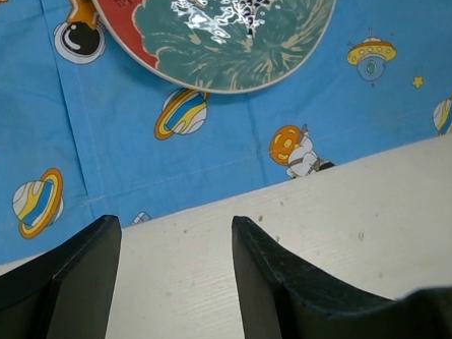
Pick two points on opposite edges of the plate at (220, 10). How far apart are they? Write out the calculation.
Physical size ≈ 19.7 cm
Edge pixels: (99, 11), (332, 11)
Size in the image = 332 − 99 = 233 px
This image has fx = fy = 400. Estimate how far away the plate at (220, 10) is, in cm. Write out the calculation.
Distance from the camera = focal length × physical size / size in the image = 400 × 19.7 / 233 = 33.8 cm
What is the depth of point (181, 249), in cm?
34.4
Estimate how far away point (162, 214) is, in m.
0.337
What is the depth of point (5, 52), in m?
0.301
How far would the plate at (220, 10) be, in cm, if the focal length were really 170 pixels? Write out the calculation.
Distance from the camera = focal length × physical size / size in the image = 170 × 19.7 / 233 = 14.4 cm
